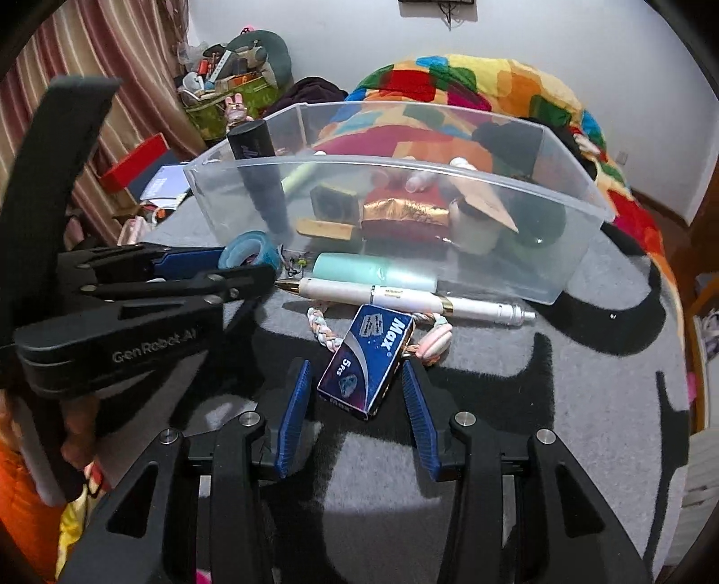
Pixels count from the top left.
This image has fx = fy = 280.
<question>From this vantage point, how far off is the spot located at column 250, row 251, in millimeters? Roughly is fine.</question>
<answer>173</answer>
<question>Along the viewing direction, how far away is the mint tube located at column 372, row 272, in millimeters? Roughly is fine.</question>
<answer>151</answer>
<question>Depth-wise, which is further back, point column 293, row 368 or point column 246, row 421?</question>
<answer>point column 293, row 368</answer>
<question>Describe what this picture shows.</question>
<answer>A black gripper with blue-padded jaws is at a small blue box on a grey and black patterned cloth, with a white pen, a mint-coloured tube, a braided cord and a clear plastic bin of items behind it, while another gripper reaches in from the left.</answer>
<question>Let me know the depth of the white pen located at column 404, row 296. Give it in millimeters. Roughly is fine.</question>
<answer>135</answer>
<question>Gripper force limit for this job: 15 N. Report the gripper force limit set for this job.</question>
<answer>15 N</answer>
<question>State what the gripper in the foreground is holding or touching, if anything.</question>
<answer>A small dark blue box labelled "Max" is between the gripper's blue-padded jaws.</answer>
